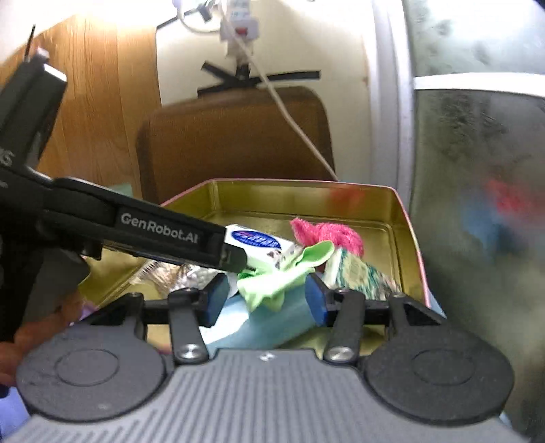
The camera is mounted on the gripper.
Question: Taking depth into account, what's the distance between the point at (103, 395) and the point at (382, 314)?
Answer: They're about 9.1 centimeters apart.

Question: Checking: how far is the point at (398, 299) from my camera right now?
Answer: Around 8.3 centimeters.

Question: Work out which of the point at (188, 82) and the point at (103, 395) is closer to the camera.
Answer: The point at (103, 395) is in front.

